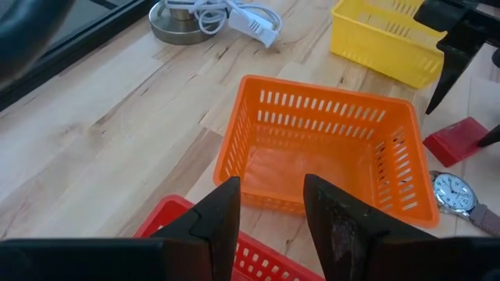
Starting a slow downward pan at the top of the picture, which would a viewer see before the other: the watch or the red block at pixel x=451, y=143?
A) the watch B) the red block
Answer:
B)
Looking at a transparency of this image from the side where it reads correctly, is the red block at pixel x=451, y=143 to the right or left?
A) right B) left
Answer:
A)
